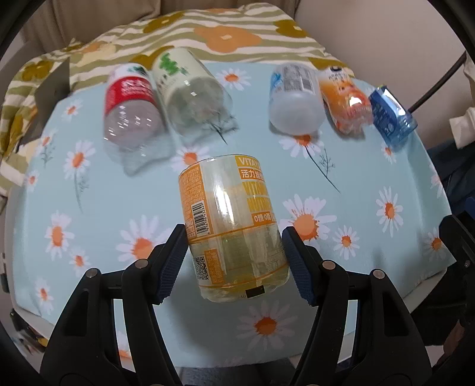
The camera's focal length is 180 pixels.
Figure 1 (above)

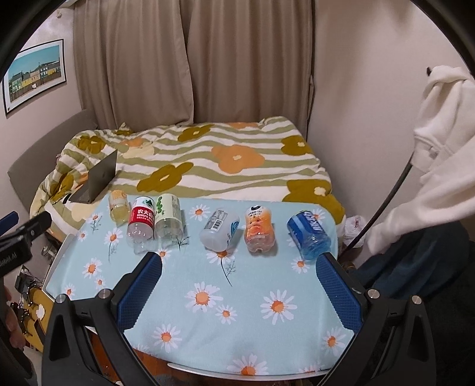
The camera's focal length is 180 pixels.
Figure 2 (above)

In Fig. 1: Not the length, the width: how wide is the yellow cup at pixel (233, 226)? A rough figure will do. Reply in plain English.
It measures about 51 mm.
